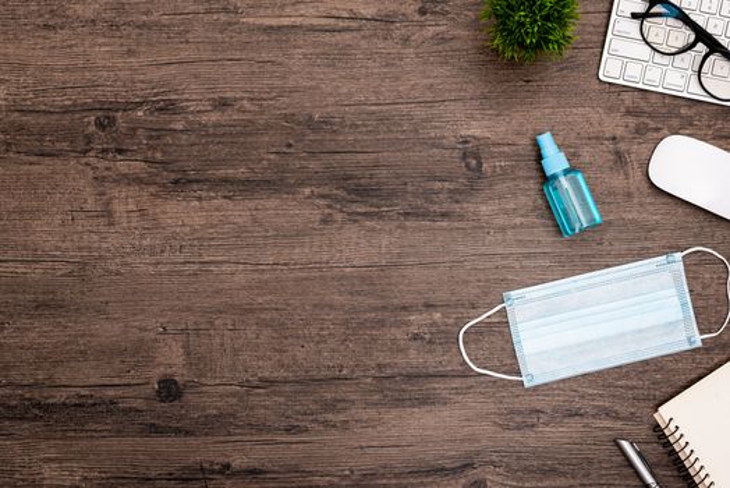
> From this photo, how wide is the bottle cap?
About 0.7 inches
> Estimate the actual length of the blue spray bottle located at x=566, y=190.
About 3.9 inches
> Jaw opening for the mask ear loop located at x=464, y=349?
About 2.2 inches
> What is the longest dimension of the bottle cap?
About 1.5 inches
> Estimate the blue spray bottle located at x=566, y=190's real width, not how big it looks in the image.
About 1.5 inches
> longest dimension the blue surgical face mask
About 10.4 inches
